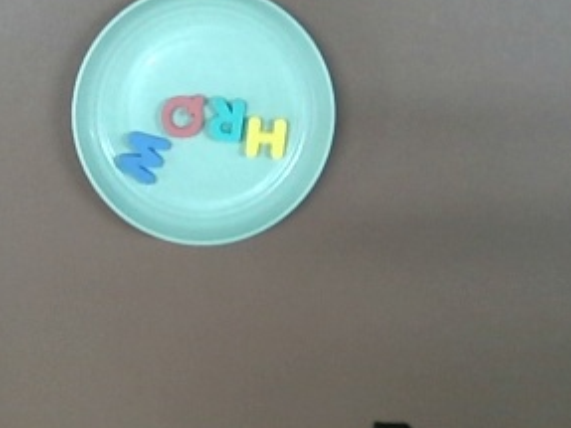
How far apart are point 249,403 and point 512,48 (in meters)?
0.363

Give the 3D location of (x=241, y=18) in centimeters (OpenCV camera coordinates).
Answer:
(-3.4, -14.9, 58.3)

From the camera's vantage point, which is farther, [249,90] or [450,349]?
[450,349]

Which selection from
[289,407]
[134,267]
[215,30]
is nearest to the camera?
[215,30]

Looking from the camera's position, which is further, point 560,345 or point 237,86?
point 560,345

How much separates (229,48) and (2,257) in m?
0.250

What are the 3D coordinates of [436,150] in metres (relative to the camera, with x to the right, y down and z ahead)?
(0.120, -0.052, 0.640)

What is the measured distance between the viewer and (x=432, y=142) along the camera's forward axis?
63.8 cm

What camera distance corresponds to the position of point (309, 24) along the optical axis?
1.973ft

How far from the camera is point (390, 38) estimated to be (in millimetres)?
613

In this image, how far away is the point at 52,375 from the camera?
25.19 inches

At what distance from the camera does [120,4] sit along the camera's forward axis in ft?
1.891

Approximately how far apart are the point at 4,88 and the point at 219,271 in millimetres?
227

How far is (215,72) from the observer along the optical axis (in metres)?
0.596

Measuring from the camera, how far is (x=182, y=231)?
607 mm

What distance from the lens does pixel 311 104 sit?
1.975 ft

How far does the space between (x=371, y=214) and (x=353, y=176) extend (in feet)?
0.116

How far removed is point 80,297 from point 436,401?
1.043 ft

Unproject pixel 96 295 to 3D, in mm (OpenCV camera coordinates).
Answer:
(-157, 67, 629)

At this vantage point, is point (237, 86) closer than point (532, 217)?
Yes

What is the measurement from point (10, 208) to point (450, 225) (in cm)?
36.0

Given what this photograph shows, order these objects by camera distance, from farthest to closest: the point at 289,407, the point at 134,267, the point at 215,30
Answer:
the point at 289,407 > the point at 134,267 > the point at 215,30

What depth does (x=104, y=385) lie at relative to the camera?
0.648 m
